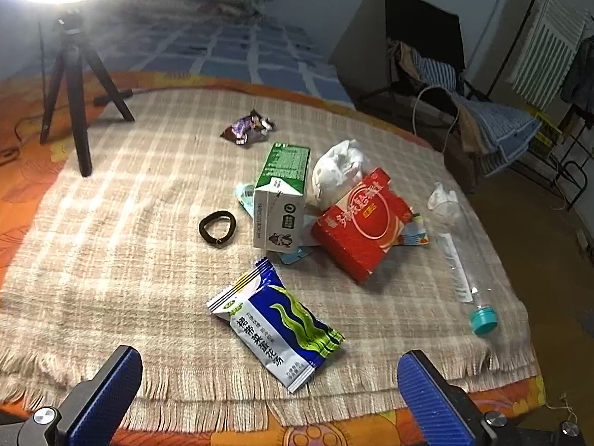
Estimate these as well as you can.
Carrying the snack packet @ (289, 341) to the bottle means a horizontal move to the right in the frame.
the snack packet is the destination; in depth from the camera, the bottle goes closer
